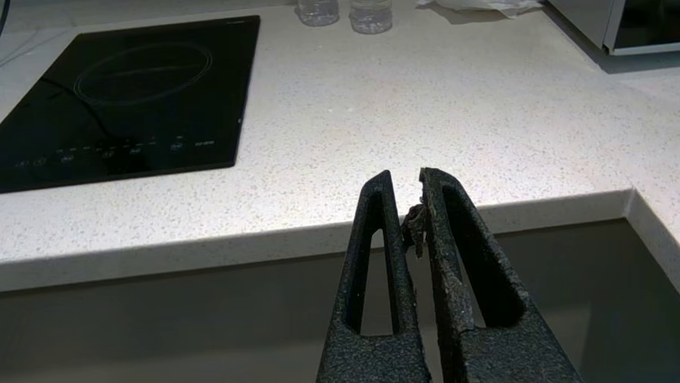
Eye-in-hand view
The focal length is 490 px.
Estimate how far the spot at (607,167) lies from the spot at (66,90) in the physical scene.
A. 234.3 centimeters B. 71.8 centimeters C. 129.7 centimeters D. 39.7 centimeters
B
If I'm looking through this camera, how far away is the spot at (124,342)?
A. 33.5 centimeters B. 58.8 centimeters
B
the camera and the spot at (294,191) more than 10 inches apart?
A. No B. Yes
B
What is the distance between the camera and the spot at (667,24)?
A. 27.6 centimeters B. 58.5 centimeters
B
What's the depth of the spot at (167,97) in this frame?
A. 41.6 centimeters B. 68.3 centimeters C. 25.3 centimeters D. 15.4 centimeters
B
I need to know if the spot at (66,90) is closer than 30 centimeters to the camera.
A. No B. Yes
A
